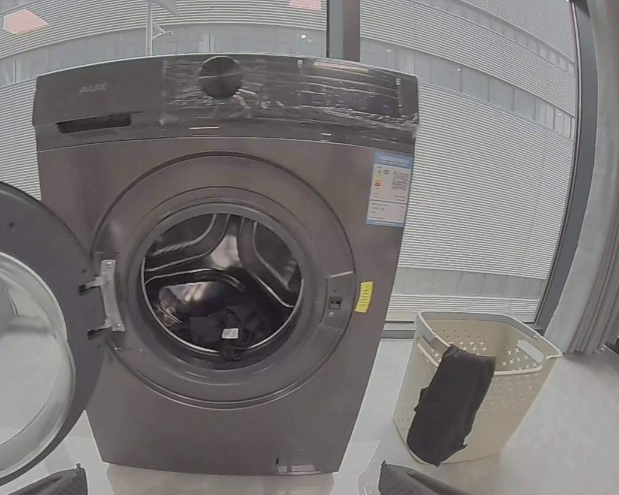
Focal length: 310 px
**From this vantage point, how far off is the point at (496, 398) (inches)?**
26.5 inches.

**depth of the point at (317, 344)
Measure in inches.**
21.1 inches.

**Compute the norm of the vector from the point at (317, 344) to the point at (496, 398). Measure in inches.**
19.9 inches.

